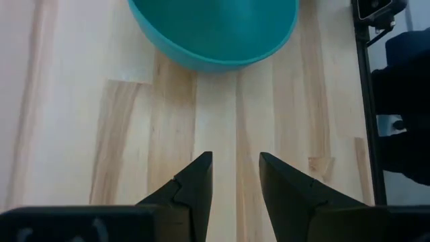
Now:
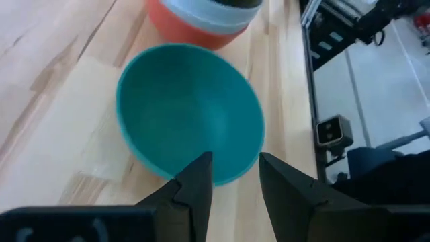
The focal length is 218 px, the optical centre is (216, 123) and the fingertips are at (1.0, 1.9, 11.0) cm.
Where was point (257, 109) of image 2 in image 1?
out of view
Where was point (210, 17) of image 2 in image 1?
out of view
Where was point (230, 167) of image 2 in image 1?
[256, 48]
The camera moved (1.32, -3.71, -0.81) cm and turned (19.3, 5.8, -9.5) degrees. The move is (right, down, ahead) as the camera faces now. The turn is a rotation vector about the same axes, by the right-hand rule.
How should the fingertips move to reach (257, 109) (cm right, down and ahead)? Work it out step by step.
Match in image 1: out of view, so can't triangulate
Depth by eye ≈ 24.2 cm
Right of the camera = (x - centre x) · depth / focal length = (257 - 216) · 24.2 / 218 = 4.6 cm
Down from the camera = (y - centre y) · depth / focal length = (109 - 123) · 24.2 / 218 = -1.6 cm
From the fingertips = (right, down, depth) - fingertips = (4.6, -1.6, 24.2) - (1.0, 1.9, 11.0) = (3.6, -3.5, 13.2) cm
If I closed now, would that point be between the fingertips? no
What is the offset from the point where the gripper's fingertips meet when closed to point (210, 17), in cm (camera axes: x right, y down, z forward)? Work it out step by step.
Match in image 1: out of view, so can't triangulate
Depth by eye ≈ 24.1 cm
Right of the camera = (x - centre x) · depth / focal length = (210 - 216) · 24.1 / 218 = -0.7 cm
Down from the camera = (y - centre y) · depth / focal length = (17 - 123) · 24.1 / 218 = -11.7 cm
From the fingertips = (right, down, depth) - fingertips = (-0.7, -11.7, 24.1) - (1.0, 1.9, 11.0) = (-1.7, -13.6, 13.1) cm
If I closed now, would that point be between the fingertips? no
